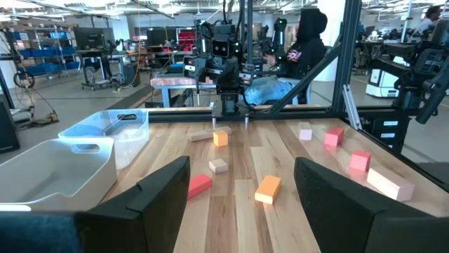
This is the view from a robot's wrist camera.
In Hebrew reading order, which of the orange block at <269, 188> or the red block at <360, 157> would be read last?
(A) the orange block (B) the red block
A
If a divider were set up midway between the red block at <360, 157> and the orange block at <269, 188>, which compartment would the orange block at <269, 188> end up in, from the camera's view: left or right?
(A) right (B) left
B
